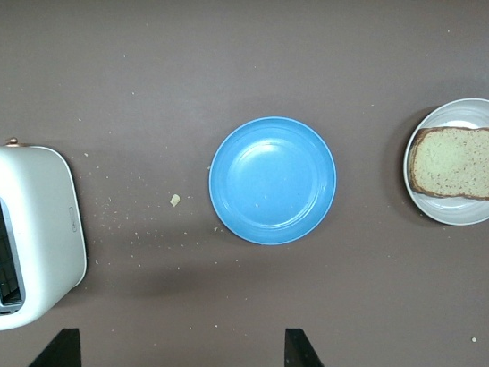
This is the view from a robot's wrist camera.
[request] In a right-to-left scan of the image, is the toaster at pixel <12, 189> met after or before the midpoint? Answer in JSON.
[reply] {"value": "after"}
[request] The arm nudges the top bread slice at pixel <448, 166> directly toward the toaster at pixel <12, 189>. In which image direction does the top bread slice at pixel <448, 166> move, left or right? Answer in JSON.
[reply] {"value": "left"}
